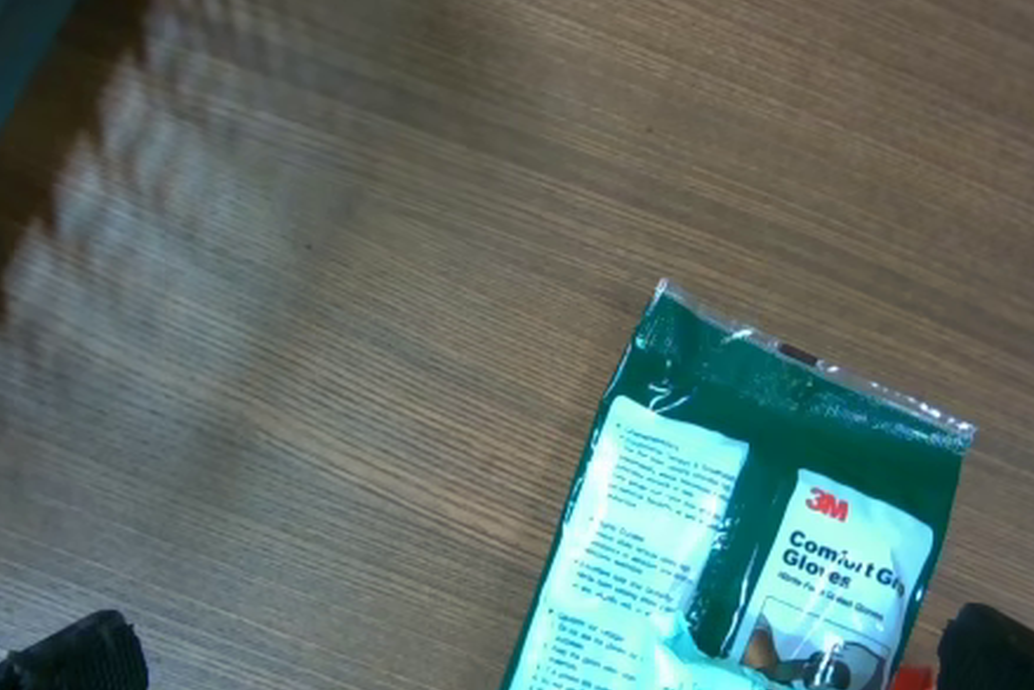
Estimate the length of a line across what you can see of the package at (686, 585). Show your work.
Real span ≈ 12.7 cm
Opposite edges: (557, 539), (897, 660)
Apparent span = √((897 - 557)² + (660 - 539)²) = 361 px
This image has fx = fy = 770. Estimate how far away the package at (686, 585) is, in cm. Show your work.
Depth = focal length × real span / apparent span = 770 × 12.7 / 361 = 27.1 cm
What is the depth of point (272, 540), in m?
0.268
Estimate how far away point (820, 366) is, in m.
0.291
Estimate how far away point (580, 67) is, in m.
0.310
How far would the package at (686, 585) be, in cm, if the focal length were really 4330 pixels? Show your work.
Depth = focal length × real span / apparent span = 4330 × 12.7 / 361 = 152.3 cm
